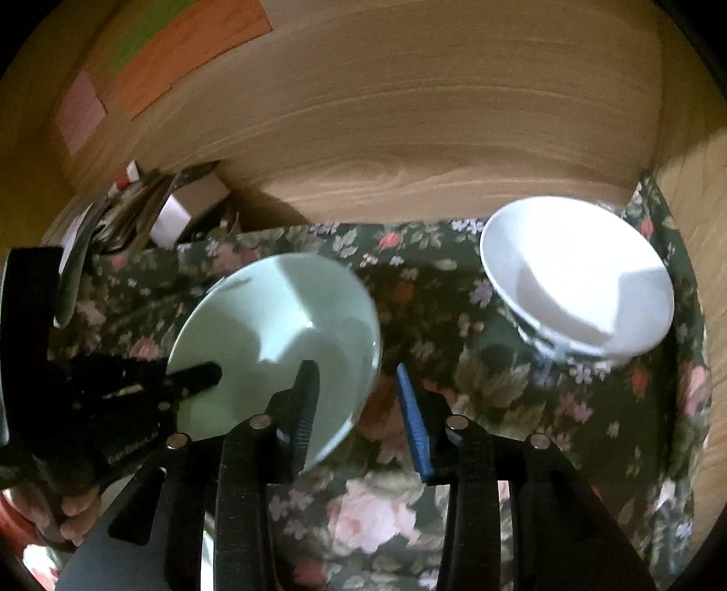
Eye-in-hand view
Prompt: closer to camera: the point at x=264, y=188 or the point at x=216, y=396?
Response: The point at x=216, y=396.

Prompt: ok so the point at x=155, y=175 and the point at x=283, y=353, which one is further away from the camera in this shot
Response: The point at x=155, y=175.

Prompt: Measure the straight-line distance from the point at x=283, y=353 to the point at x=439, y=413. In centimeters, please.
Response: 13.5 cm.

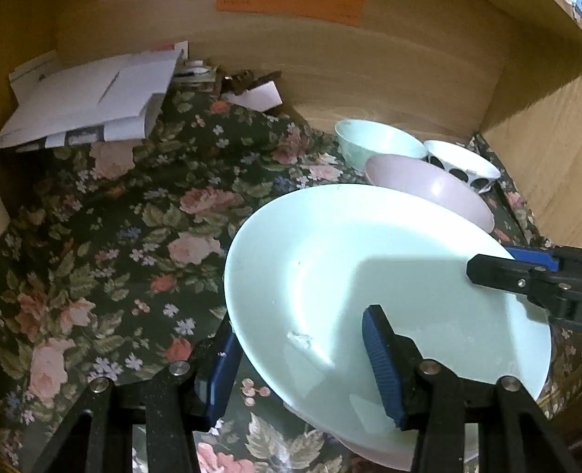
Prompt: closer to camera: the point at x=225, y=109 or the point at x=368, y=401?
Response: The point at x=368, y=401.

Prompt: ok so the point at x=404, y=329 and the point at x=346, y=225, which one is further away from the camera in this shot
Response: The point at x=346, y=225.

Prompt: Measure the straight-line distance from the point at x=325, y=107 to the point at x=122, y=208. In centimeters, please.
Response: 33.4 cm.

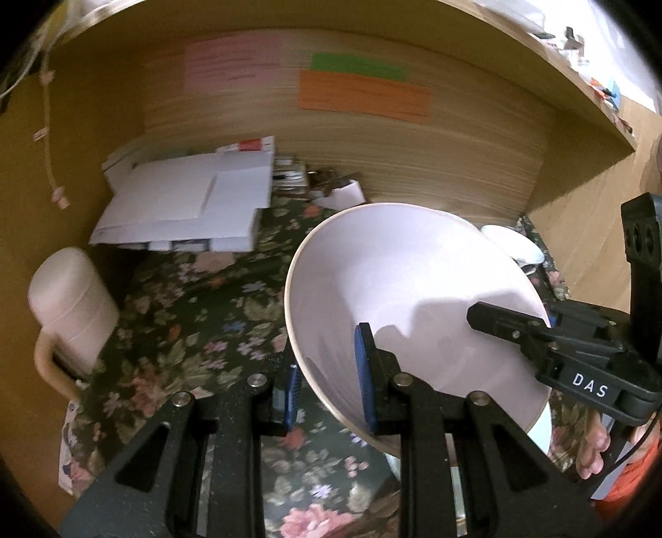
Prompt: closer to camera: the point at x=152, y=184 or the point at x=362, y=139?
Response: The point at x=152, y=184.

Prompt: ok so the point at x=207, y=350 and the point at x=493, y=385, which one is further away from the camera in this shot
Response: The point at x=207, y=350.

Prompt: Measure the straight-line distance from the point at x=152, y=184 to the point at x=205, y=344. In centimeters, please.
Response: 20.0 cm.

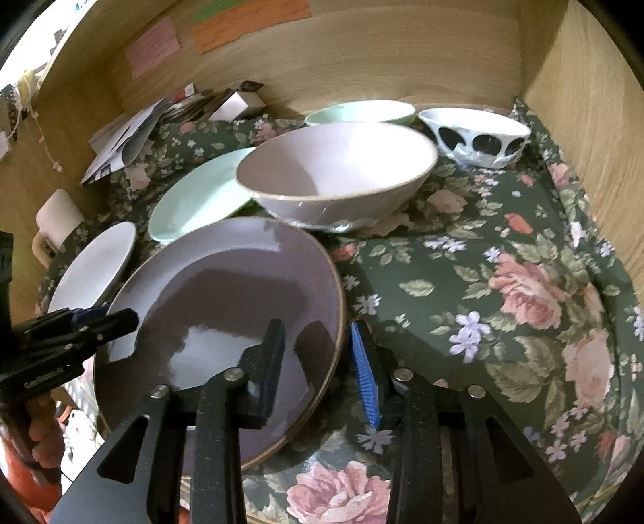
Prompt: closer to camera: the point at x=518, y=262 or the point at x=471, y=354?
Response: The point at x=471, y=354.

Prompt: Measure the straight-line distance from the point at x=471, y=354 to the point at x=358, y=462. In centimeters, please.
Response: 7.5 cm.

